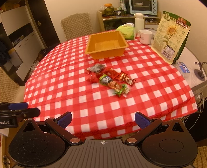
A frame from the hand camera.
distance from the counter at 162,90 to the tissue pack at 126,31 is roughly 0.470 m
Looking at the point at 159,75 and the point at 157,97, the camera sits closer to the point at 157,97.
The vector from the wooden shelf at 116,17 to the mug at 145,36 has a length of 0.777 m.
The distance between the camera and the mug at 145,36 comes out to 0.489 m.
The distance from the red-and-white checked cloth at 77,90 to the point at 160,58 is 0.448 m.
